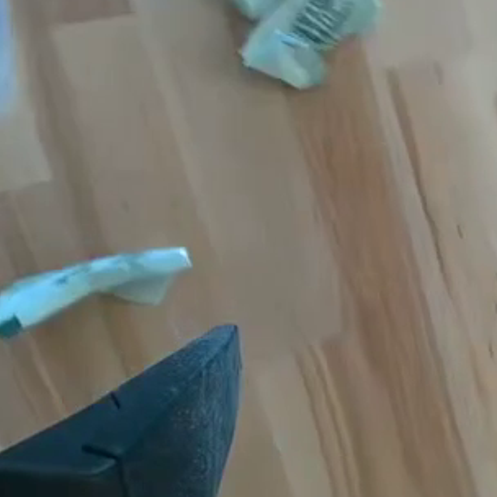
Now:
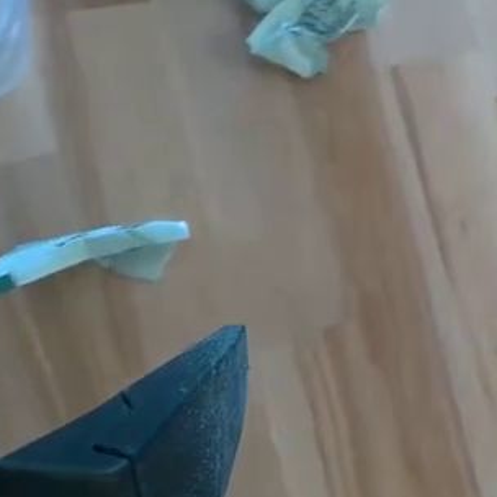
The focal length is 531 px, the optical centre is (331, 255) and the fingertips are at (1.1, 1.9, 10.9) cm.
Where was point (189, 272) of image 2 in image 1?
[192, 295]
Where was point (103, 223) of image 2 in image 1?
[104, 252]
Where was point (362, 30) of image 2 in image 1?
[357, 33]
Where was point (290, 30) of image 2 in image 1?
[284, 39]
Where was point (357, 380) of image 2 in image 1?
[356, 386]
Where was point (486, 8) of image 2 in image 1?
[484, 3]
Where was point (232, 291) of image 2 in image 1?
[236, 311]
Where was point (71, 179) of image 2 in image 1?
[67, 207]
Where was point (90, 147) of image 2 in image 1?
[85, 174]
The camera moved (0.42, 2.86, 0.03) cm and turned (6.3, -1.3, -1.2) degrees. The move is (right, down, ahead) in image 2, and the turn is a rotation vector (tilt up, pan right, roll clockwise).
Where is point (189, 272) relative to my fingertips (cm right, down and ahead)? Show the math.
Same point in image 1: (192, 295)
Lens distortion: small
With the camera's turn undone = (192, 295) rotated by (-6.3, 1.3, 1.2) degrees = (202, 351)
Disparity in y = 351 − 272 = 79 px
Pixels from centre = 351 − 255 = 96 px
Depth = (focal length × move down − pixels from centre × move ahead) ÷ disparity = (531 × 2.86 − 96 × 0.03) ÷ 79 = (1518.66 − 2.88) ÷ 79 = 1515.78 ÷ 79 = 19.2 cm
Right of the camera = (x − centre x) × depth ÷ focal length = (189 − 331) × 19.2 ÷ 531 = -5.1 cm
Down from the camera = (y − centre y) × depth ÷ focal length = (272 − 255) × 19.2 ÷ 531 = 0.6 cm
From the fingertips = (right, down, depth) − fingertips = (-5.1, 0.6, 19.2) − (1.1, 1.9, 10.9) = (-6.2, -1.3, 8.3) cm
Between the fingers? no
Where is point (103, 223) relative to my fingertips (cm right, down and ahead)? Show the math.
Same point in image 1: (104, 252)
Lens distortion: small
With the camera's turn undone = (104, 252) rotated by (-6.3, 1.3, 1.2) degrees = (117, 306)
Disparity in y = 306 − 223 = 83 px
Pixels from centre = 306 − 255 = 51 px
Depth = (focal length × move down − pixels from centre × move ahead) ÷ disparity = (531 × 2.86 − 51 × 0.03) ÷ 83 = (1518.66 − 1.53) ÷ 83 = 1517.13 ÷ 83 = 18.3 cm
Right of the camera = (x − centre x) × depth ÷ focal length = (103 − 331) × 18.3 ÷ 531 = -7.9 cm
Down from the camera = (y − centre y) × depth ÷ focal length = (223 − 255) × 18.3 ÷ 531 = -1.1 cm
From the fingertips = (right, down, depth) − fingertips = (-7.9, -1.1, 18.3) − (1.1, 1.9, 10.9) = (-9.0, -3.0, 7.4) cm
Between the fingers? no
